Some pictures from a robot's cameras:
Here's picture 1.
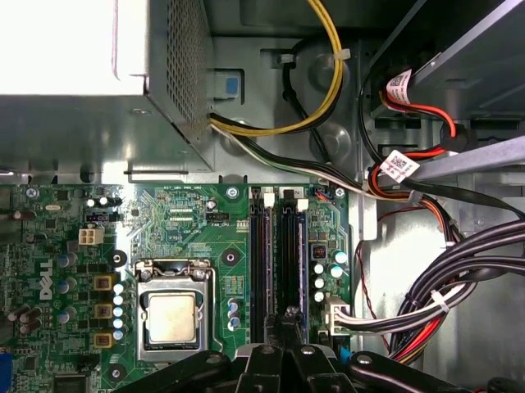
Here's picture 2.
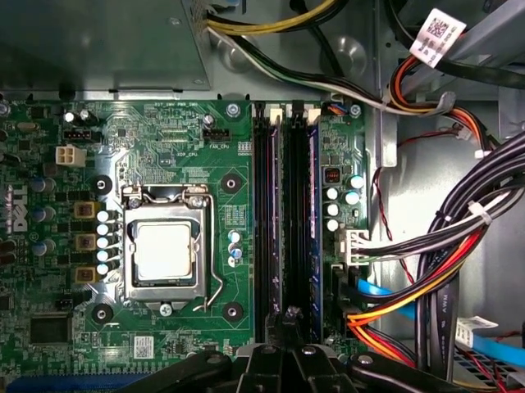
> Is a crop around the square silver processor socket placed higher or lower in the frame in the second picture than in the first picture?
higher
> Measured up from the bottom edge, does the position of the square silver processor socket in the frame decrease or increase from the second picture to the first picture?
decrease
